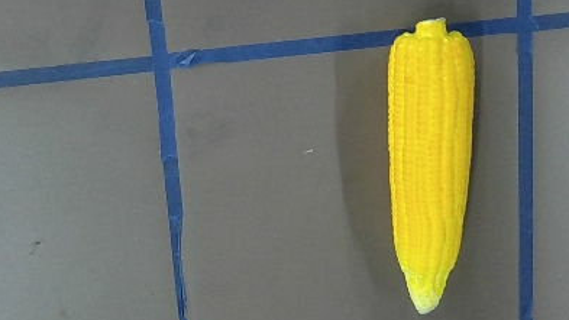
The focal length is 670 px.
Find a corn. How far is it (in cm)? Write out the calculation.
Location: (429, 60)
Edges: (431, 20), (431, 309)
Size in pixels = 309 - 20 = 289 px
Actual size: about 18.5 cm
Distance from the camera = focal length * actual size / size in pixels = 670 * 18.5 / 289 = 42.9 cm
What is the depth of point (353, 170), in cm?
44.8
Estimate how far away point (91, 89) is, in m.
0.43
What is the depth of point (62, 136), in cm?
43.2
